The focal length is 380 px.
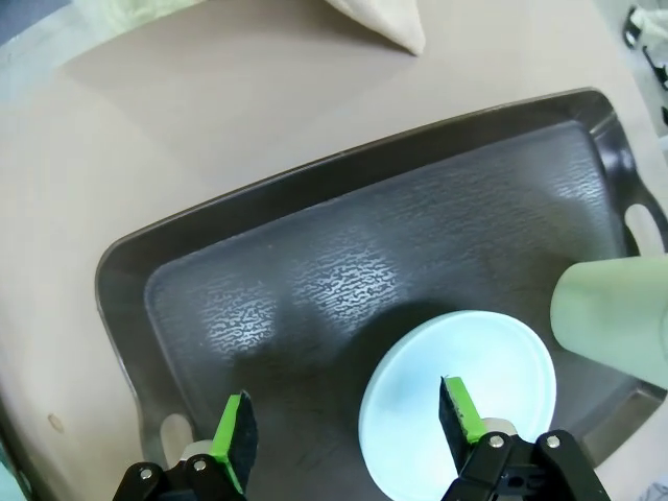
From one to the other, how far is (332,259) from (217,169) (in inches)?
3.32

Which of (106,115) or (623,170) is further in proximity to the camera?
(623,170)

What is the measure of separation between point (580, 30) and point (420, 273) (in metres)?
0.33

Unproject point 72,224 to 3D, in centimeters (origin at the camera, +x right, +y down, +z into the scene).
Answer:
(-15.0, -2.0, 18.8)

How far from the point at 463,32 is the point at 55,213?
1.034 feet

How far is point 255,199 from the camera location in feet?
0.64

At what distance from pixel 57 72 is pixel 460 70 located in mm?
284

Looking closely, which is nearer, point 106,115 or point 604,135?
point 106,115

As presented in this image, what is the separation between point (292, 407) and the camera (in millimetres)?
212

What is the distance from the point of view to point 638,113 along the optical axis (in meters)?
0.28

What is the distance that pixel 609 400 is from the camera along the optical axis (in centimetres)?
25.1

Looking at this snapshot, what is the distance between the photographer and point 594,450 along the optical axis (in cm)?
23.2

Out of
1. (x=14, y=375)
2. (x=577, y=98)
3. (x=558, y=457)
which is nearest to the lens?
(x=558, y=457)

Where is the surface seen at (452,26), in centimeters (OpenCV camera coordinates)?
(9.7, -18.0, 24.5)

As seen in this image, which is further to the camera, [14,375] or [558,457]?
[14,375]

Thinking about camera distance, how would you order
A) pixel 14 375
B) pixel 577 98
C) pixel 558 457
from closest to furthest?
pixel 558 457 → pixel 14 375 → pixel 577 98

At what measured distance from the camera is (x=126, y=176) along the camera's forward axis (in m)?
0.20

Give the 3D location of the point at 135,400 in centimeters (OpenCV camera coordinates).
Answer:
(-11.0, 8.1, 18.7)

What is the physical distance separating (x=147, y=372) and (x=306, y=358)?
9.3cm

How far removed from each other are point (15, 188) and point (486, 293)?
0.31 meters

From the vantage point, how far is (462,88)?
0.24 metres

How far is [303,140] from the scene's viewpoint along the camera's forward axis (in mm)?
218

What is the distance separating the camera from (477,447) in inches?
3.58
